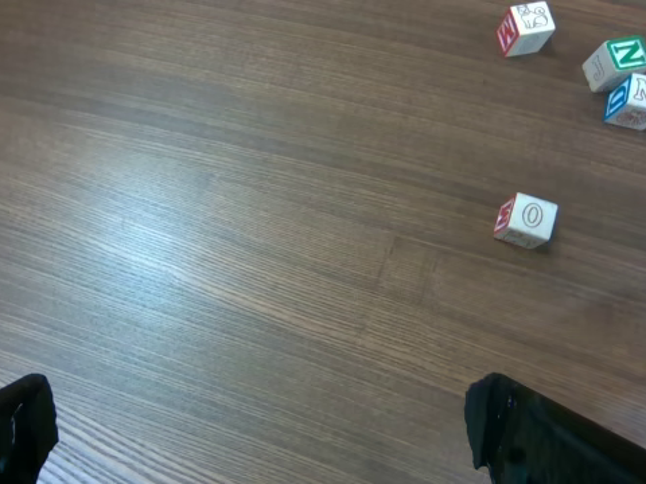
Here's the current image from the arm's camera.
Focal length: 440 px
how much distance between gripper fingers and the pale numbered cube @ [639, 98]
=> 0.427 m
